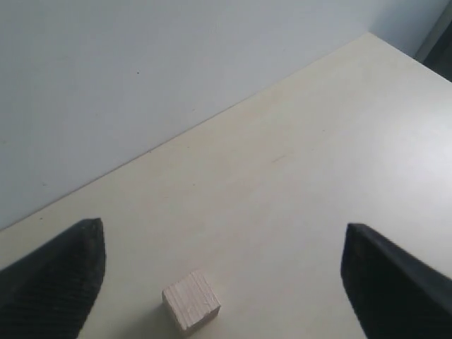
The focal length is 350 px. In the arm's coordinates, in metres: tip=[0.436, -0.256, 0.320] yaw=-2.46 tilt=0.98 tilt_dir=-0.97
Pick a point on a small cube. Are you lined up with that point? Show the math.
Small cube: at (191, 301)
Where the gripper would land if lowered vertically: below the picture
Offset right in the picture ≈ -0.005 m
Offset up in the picture ≈ 0.048 m
Picture right, in the arm's axes = (cos(yaw), sin(yaw)) = (cos(-2.46), sin(-2.46)) = (-0.777, -0.630)
Picture up, in the arm's axes = (-sin(yaw), cos(yaw)) = (0.630, -0.777)
Move = offset right · picture right + offset up · picture up = -0.005 · (-0.777, -0.630) + 0.048 · (0.630, -0.777) = (0.034, -0.034) m
New position = tip + move = (0.436, -0.256) + (0.034, -0.034) = (0.470, -0.290) m
Length of the move = √(0.034² + (-0.034)²) = 0.048 m
Lined up (within 0.02 m)? 0.048 ≥ 0.02, so no
